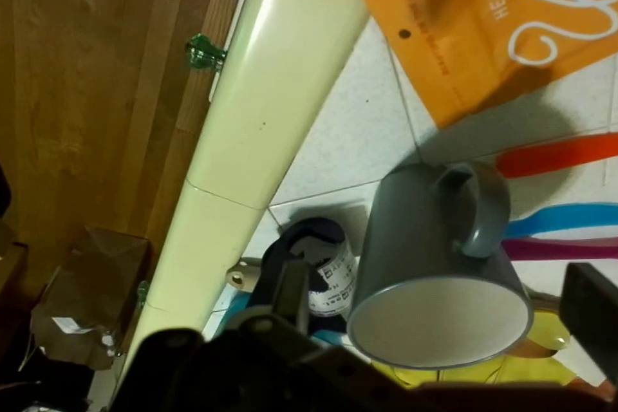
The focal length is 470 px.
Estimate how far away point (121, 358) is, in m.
1.70
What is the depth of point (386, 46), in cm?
23.8
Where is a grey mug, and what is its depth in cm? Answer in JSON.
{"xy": [404, 246], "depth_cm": 24.0}
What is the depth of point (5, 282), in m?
1.71
